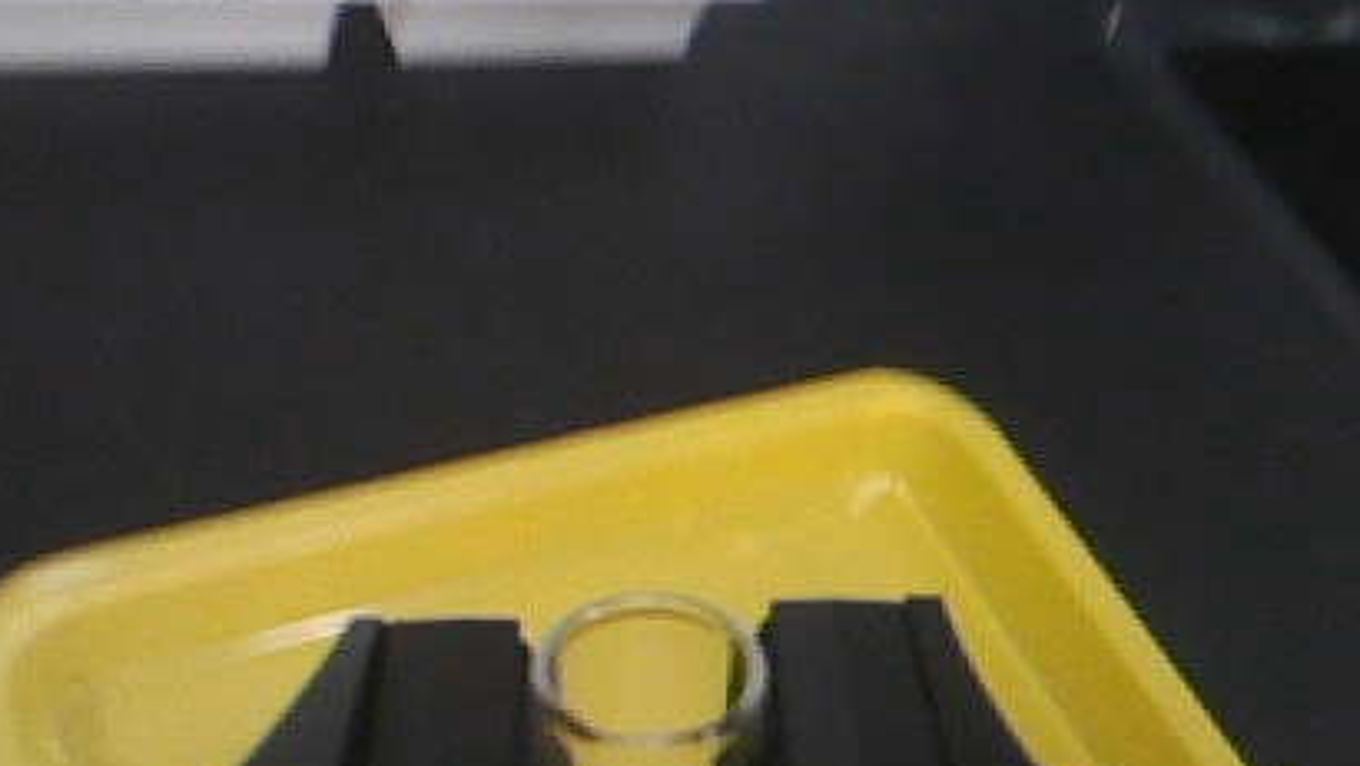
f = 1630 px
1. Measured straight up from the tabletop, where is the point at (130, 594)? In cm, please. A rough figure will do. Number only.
3
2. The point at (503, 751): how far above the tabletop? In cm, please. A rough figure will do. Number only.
31
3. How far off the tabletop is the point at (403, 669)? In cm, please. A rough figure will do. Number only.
30
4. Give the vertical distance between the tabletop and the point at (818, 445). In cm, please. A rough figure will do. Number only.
2
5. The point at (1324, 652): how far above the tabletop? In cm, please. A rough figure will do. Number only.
0
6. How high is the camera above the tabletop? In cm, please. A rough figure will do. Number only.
40
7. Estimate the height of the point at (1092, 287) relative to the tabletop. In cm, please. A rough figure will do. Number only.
0
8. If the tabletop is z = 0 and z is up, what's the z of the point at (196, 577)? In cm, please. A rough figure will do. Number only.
3
